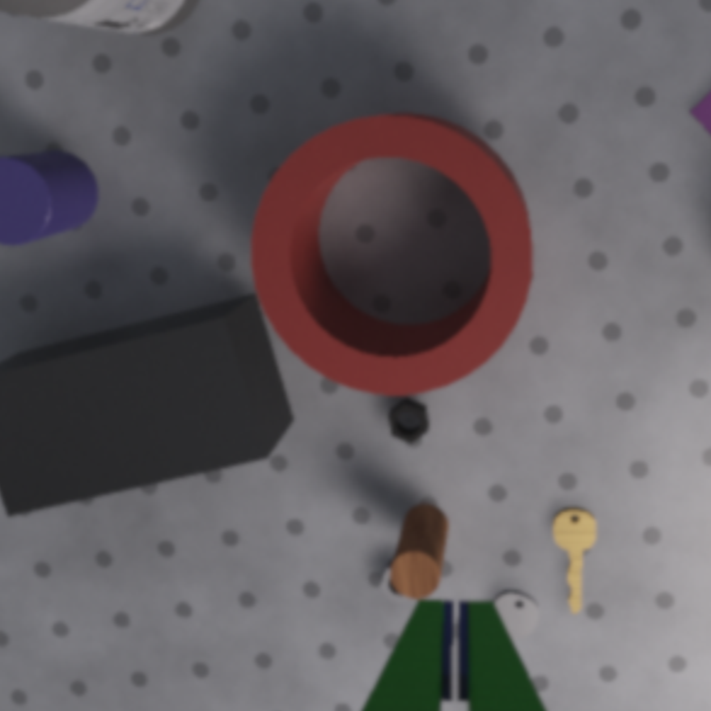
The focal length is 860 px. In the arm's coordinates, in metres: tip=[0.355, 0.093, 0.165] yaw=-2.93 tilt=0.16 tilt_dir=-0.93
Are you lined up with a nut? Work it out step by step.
Nut: pixel (408, 433)
Going straight down, the gripper lands at: (492, 311)
Offset right in the image: about -0.037 m
Offset up in the image: about -0.067 m
Image right, in the arm's axes = (cos(yaw), sin(yaw)) = (cos(-2.93), sin(-2.93)) = (-0.978, -0.210)
Image up, in the arm's axes = (-sin(yaw), cos(yaw)) = (0.210, -0.978)
Move = offset right * image right + offset up * image up = -0.037 * (-0.978, -0.210) + (-0.067) * (0.210, -0.978) = (0.022, 0.073) m
New position = tip + move = (0.355, 0.093) + (0.022, 0.073) = (0.377, 0.166) m
Length of the move = sqrt(0.022^2 + 0.073^2) = 0.076 m
Lined up (within 0.02 m)? 0.076 >= 0.02, so no
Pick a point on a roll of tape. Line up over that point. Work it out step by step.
Roll of tape: pixel (343, 323)
Going straight down, the gripper lands at: (492, 311)
Offset right in the image: about -0.061 m
Offset up in the image: about -0.012 m
Image right, in the arm's axes = (cos(yaw), sin(yaw)) = (cos(-2.93), sin(-2.93)) = (-0.978, -0.210)
Image up, in the arm's axes = (-sin(yaw), cos(yaw)) = (0.210, -0.978)
Move = offset right * image right + offset up * image up = -0.061 * (-0.978, -0.210) + (-0.012) * (0.210, -0.978) = (0.057, 0.025) m
New position = tip + move = (0.355, 0.093) + (0.057, 0.025) = (0.412, 0.118) m
Length of the move = sqrt(0.057^2 + 0.025^2) = 0.062 m
Lined up to begin with (within 0.02 m)? 0.062 >= 0.02, so no
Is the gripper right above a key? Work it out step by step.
Key: pixel (576, 542)
Going straight down, the gripper lands at: (492, 311)
Offset right in the image: about 0.038 m
Offset up in the image: about -0.115 m
Image right, in the arm's axes = (cos(yaw), sin(yaw)) = (cos(-2.93), sin(-2.93)) = (-0.978, -0.210)
Image up, in the arm's axes = (-sin(yaw), cos(yaw)) = (0.210, -0.978)
Move = offset right * image right + offset up * image up = 0.038 * (-0.978, -0.210) + (-0.115) * (0.210, -0.978) = (-0.061, 0.104) m
New position = tip + move = (0.355, 0.093) + (-0.061, 0.104) = (0.294, 0.197) m
Length of the move = sqrt((-0.061)^2 + 0.104^2) = 0.121 m
Lined up (within 0.02 m)? 0.121 >= 0.02, so no
